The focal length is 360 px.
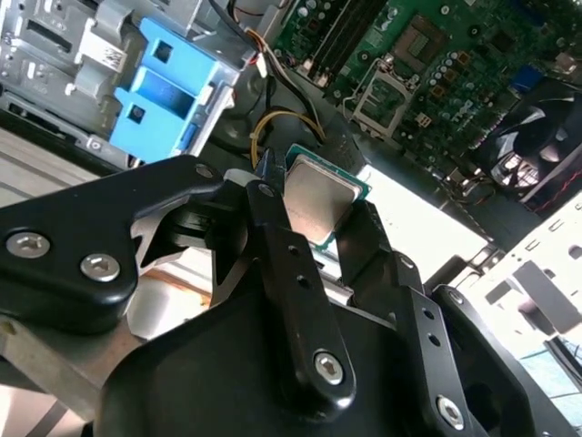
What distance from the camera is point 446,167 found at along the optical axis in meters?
0.403

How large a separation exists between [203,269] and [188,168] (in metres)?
0.414

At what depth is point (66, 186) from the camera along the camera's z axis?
17.10 inches

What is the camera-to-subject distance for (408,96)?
364 mm

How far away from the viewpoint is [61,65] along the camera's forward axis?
0.218m

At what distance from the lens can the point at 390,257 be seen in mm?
123

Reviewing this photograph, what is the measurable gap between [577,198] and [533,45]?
181 mm

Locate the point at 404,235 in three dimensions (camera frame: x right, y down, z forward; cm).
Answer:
(9.1, 1.6, 28.7)

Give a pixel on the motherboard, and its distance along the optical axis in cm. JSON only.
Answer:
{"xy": [455, 64], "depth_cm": 35.4}

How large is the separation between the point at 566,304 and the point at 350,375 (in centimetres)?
43.2

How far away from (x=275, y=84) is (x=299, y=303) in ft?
1.098

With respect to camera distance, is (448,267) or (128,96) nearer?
(128,96)

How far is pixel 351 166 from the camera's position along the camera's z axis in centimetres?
27.6

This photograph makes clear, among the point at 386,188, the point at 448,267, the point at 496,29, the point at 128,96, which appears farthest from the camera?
the point at 496,29

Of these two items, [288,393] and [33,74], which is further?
[33,74]

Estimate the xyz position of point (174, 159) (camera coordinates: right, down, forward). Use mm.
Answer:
(-35, -17, 108)

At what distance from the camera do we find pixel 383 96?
37.0 cm

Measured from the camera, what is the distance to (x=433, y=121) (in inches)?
15.06

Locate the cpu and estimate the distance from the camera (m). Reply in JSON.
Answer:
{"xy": [320, 203], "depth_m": 0.153}
